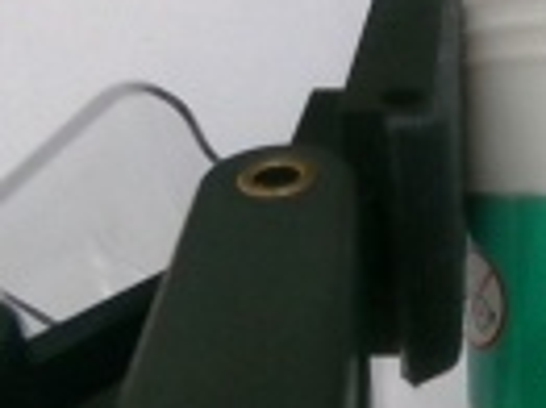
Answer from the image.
<question>How far off is the surface at (327, 10) from whoever took this picture? Tell me briefly.</question>
<answer>Its depth is about 34.0 cm.</answer>
<question>How far off is the surface at (514, 97) from whoever took this picture? Tell me briefly.</question>
<answer>Its depth is about 9.2 cm.</answer>
<question>How far off is the surface at (314, 47) from whoever took this picture? Tell me briefly.</question>
<answer>Its depth is about 32.9 cm.</answer>
